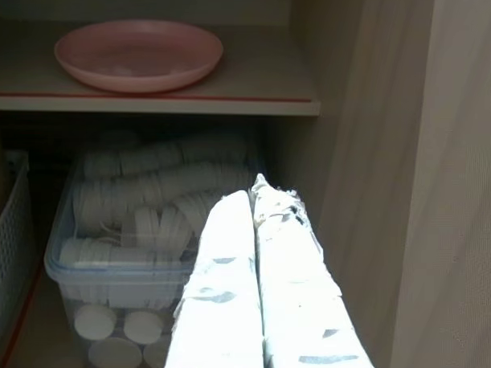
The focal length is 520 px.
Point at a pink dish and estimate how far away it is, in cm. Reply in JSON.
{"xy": [134, 56], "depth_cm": 65.8}
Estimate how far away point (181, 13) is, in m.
0.777
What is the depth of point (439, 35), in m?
0.306
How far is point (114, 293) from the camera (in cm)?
67.6
